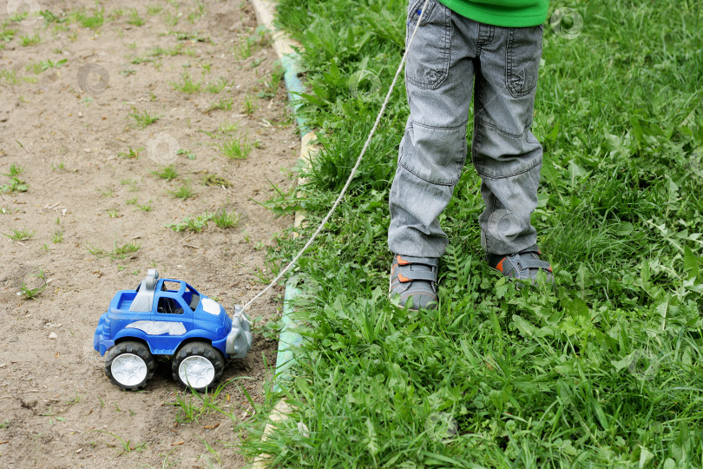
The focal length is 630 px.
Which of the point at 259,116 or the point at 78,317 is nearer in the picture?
the point at 78,317

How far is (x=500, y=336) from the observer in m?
2.25

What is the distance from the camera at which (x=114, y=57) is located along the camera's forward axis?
479cm

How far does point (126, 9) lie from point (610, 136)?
4249mm

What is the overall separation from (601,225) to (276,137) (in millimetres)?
1968

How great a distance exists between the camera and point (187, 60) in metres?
4.76

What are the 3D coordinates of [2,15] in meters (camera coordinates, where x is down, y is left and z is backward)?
(-1.90, 3.02, -5.47)

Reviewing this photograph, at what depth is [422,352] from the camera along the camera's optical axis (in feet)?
7.19

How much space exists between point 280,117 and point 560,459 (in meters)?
2.88

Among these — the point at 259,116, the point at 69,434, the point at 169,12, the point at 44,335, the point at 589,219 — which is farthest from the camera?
the point at 169,12

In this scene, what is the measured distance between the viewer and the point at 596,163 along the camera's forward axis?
332cm

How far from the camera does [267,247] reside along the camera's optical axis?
3.04m

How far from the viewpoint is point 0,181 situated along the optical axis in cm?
348

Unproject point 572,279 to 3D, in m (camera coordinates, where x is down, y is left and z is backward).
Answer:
(0.19, -0.94, -2.68)

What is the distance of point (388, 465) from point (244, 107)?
289cm

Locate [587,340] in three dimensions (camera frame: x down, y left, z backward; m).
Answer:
(0.37, -0.83, -2.23)

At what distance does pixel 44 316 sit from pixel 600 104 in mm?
3159

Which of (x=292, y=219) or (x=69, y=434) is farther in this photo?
(x=292, y=219)

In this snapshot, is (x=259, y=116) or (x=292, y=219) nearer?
(x=292, y=219)

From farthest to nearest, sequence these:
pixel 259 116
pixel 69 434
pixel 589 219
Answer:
pixel 259 116 → pixel 589 219 → pixel 69 434

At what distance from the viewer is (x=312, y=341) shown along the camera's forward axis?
232 cm

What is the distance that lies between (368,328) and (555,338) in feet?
2.24

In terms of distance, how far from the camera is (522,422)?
1999 mm
